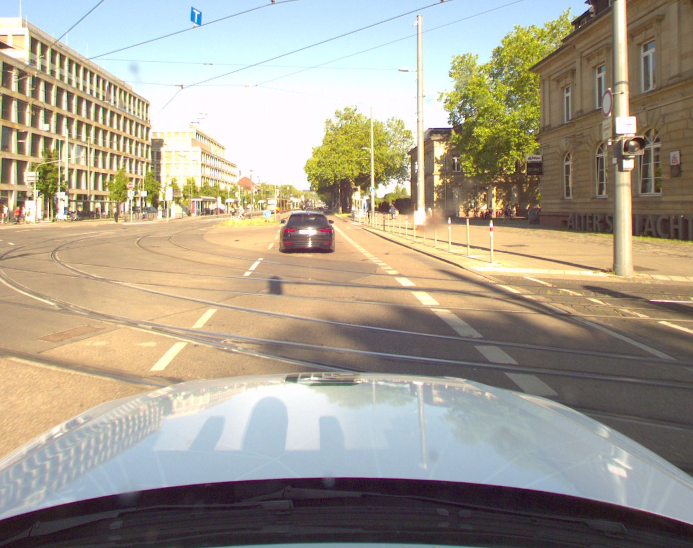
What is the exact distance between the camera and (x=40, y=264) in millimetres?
12281

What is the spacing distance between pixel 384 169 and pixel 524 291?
70.7m

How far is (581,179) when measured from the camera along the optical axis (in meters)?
24.7

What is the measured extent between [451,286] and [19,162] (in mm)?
62385

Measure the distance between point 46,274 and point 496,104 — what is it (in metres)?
43.9

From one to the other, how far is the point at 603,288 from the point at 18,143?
2548 inches

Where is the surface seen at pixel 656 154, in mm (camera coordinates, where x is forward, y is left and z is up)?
(19615, -12891, 5020)

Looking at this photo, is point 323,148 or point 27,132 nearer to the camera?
point 27,132

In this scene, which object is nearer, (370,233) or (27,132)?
(370,233)

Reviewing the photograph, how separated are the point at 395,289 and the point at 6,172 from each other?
60.1m

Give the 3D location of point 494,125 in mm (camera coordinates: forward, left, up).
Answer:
(47649, -15453, 15514)

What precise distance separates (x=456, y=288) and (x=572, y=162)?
22235mm

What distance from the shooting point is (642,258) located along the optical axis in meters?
12.7

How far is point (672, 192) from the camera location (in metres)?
18.5

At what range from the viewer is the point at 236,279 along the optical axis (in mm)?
9518

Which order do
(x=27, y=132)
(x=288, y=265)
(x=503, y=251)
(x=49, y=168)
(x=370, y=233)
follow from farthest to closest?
(x=27, y=132) → (x=49, y=168) → (x=370, y=233) → (x=503, y=251) → (x=288, y=265)

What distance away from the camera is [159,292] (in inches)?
321

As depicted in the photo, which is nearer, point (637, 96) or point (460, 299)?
point (460, 299)

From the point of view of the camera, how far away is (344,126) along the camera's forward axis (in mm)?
74253

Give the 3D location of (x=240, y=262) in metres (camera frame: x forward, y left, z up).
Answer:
(12.46, 2.94, 0.33)

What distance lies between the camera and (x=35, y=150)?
183 ft

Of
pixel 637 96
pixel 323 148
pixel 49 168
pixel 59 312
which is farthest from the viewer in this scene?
pixel 323 148

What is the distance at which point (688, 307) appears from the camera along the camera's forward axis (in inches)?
283
